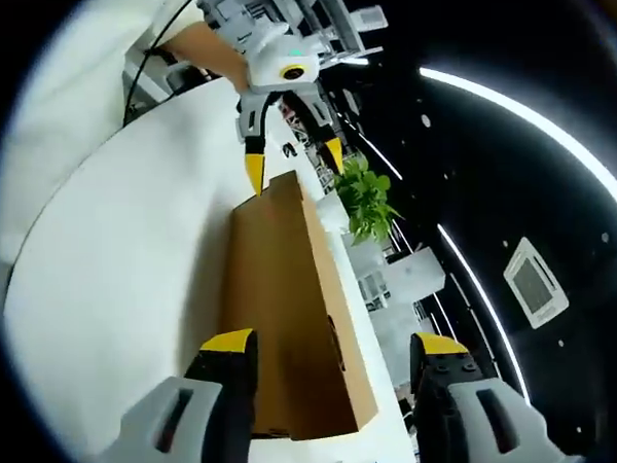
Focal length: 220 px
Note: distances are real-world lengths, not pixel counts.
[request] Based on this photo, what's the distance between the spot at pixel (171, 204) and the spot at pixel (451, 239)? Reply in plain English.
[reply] Straight line: 460.9 centimetres.
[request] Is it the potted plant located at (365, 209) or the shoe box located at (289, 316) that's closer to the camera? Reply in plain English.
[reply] The shoe box, I think.
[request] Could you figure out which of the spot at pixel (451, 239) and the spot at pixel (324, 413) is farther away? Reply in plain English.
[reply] the spot at pixel (451, 239)
